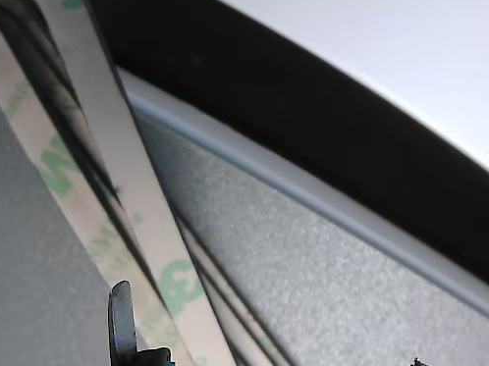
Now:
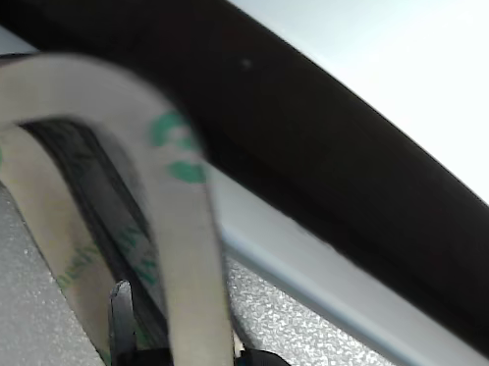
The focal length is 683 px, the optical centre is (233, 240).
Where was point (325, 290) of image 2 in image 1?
[211, 137]
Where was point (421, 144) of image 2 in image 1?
[290, 39]
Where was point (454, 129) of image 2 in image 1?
[312, 21]
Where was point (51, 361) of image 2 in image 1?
[10, 222]
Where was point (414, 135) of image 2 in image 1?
[283, 32]
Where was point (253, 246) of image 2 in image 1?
[151, 107]
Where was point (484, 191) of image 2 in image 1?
[351, 71]
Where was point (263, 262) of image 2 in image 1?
[159, 116]
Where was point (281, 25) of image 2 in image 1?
out of view
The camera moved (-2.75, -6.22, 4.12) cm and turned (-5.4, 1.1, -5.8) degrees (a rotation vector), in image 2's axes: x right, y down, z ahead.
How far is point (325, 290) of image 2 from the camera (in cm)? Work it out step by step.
Match in image 1: (211, 137)
Lens distortion: small
With the camera's turn undone = (211, 137) rotated by (5.4, -1.1, 5.8) degrees = (211, 68)
Disparity in y = 68 − 290 = -222 px
Pixels from centre = 68 − 240 = -172 px
Depth = (focal length × move down − pixels from centre × move ahead) ÷ disparity = (683 × (-6.22) − (-172) × 4.12) ÷ (-222) = (-4248.26 − (-708.64)) ÷ (-222) = -3539.62 ÷ (-222) = 15.9 cm
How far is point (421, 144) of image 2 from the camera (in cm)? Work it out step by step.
Match in image 1: (290, 39)
Lens distortion: too large to triangulate
Estimated depth ≈ 17.6 cm
